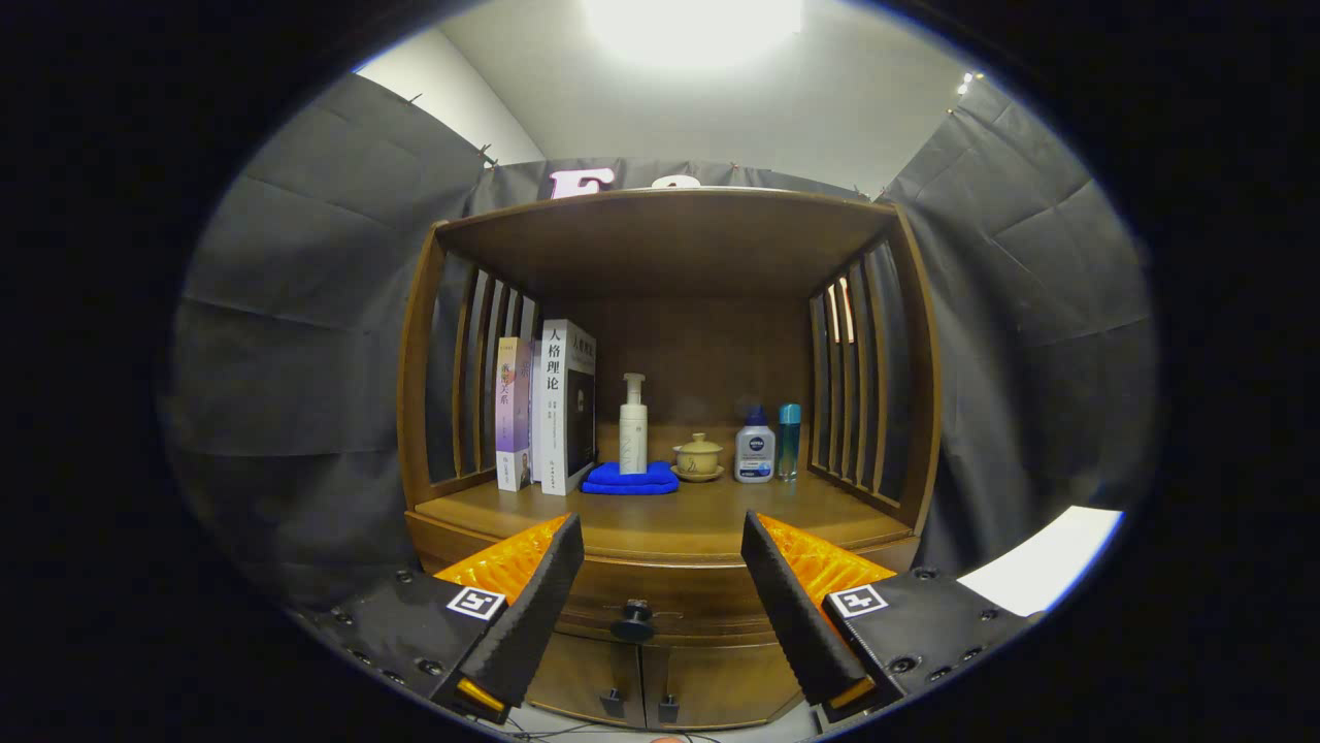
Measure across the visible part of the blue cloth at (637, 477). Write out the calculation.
Real size ≈ 12.2 cm
Opposite edges: (587, 477), (675, 477)
Apparent size = 675 − 587 = 88 px
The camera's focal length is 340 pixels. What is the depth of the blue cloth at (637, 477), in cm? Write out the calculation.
Depth = focal length × real size ÷ apparent size = 340 × 12.2 ÷ 88 = 47.1 cm
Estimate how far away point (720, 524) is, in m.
0.331
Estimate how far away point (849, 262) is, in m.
0.404
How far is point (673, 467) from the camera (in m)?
0.546
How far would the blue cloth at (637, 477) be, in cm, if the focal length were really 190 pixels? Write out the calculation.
Depth = focal length × real size ÷ apparent size = 190 × 12.2 ÷ 88 = 26.3 cm
